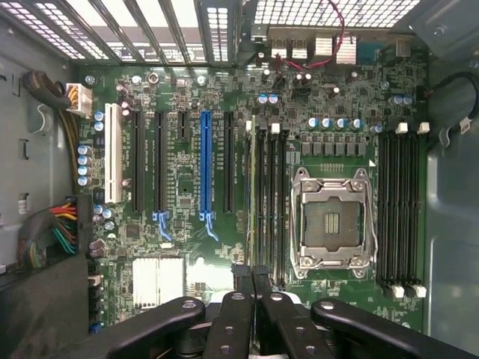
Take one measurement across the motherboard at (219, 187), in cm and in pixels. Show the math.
Actual size ≈ 31.8 cm
Opposite edges: (82, 185), (424, 190)
Size in the image = √((424 - 82)² + (190 - 185)²) = 342 px
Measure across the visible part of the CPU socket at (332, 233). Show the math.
Actual size ≈ 8.3 cm
Opposite edges: (332, 179), (333, 269)
Size in the image = √((333 - 332)² + (269 - 179)²) = 90 px
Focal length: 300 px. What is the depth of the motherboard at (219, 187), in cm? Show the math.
Depth = focal length × actual size / size in the image = 300 × 31.8 / 342 = 27.9 cm
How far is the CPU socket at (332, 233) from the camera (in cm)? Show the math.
Depth = focal length × actual size / size in the image = 300 × 8.3 / 90 = 27.7 cm
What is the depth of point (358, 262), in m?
0.27
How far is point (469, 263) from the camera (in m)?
0.23
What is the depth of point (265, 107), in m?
0.27
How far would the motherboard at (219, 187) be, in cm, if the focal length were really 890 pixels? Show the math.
Depth = focal length × actual size / size in the image = 890 × 31.8 / 342 = 82.8 cm
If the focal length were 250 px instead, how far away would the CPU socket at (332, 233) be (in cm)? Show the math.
Depth = focal length × actual size / size in the image = 250 × 8.3 / 90 = 23.1 cm
